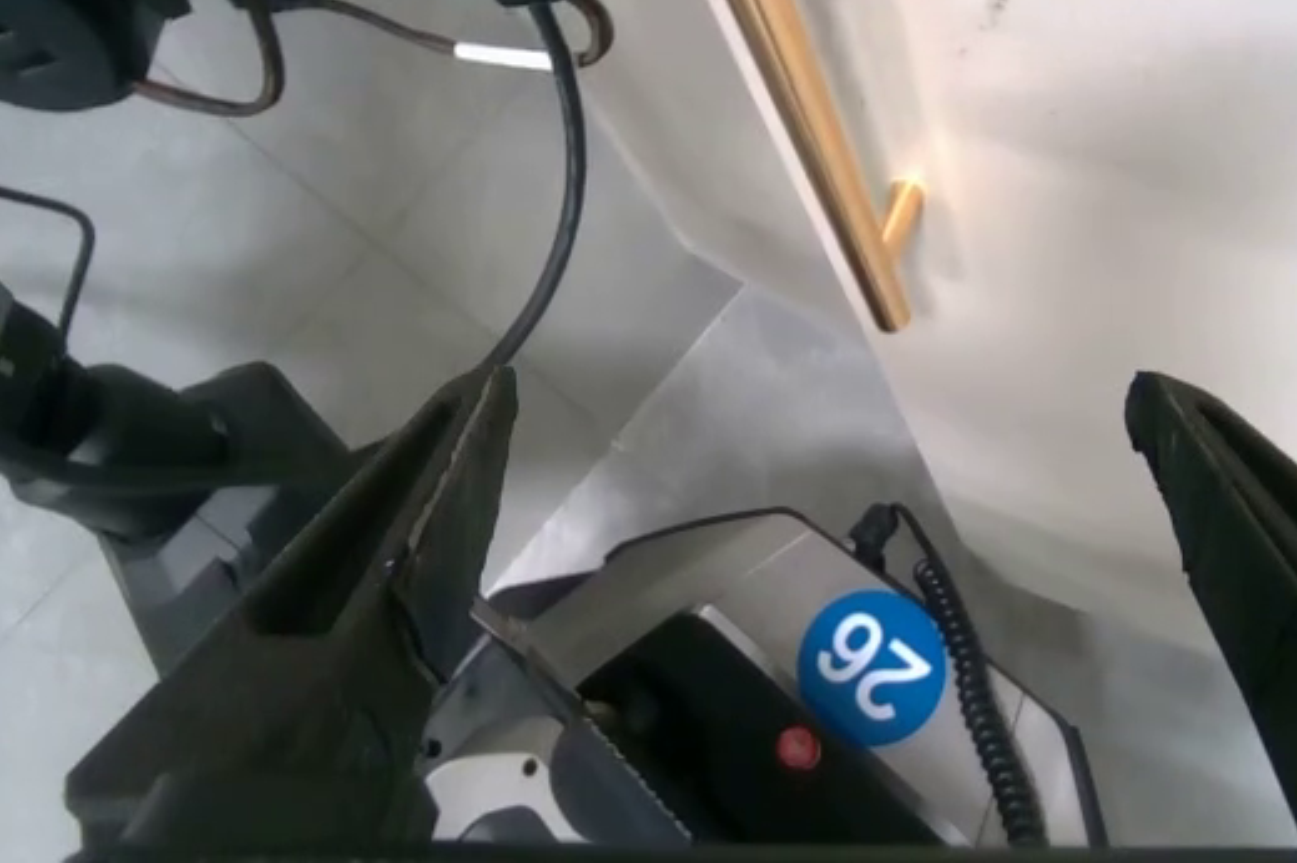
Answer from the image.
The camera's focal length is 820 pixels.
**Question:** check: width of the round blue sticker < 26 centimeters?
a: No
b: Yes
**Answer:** b

